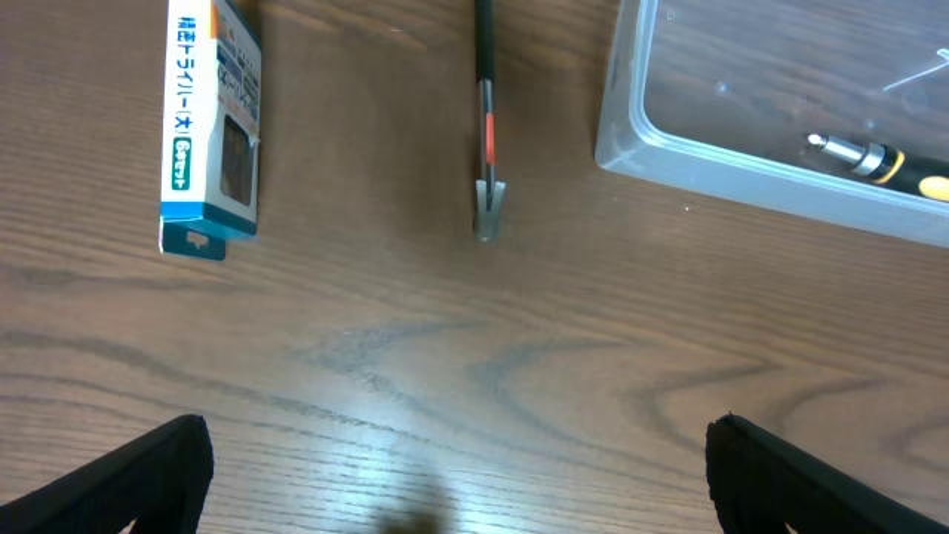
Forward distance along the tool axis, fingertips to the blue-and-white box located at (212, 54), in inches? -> Something like 7.9 inches.
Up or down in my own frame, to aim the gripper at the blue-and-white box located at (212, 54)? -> You'd move up.
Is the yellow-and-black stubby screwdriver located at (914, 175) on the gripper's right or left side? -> Right for the yellow-and-black stubby screwdriver located at (914, 175).
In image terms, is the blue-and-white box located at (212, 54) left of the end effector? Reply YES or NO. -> YES
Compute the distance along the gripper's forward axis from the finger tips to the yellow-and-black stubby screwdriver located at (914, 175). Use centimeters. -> Around 26.6 centimeters forward.
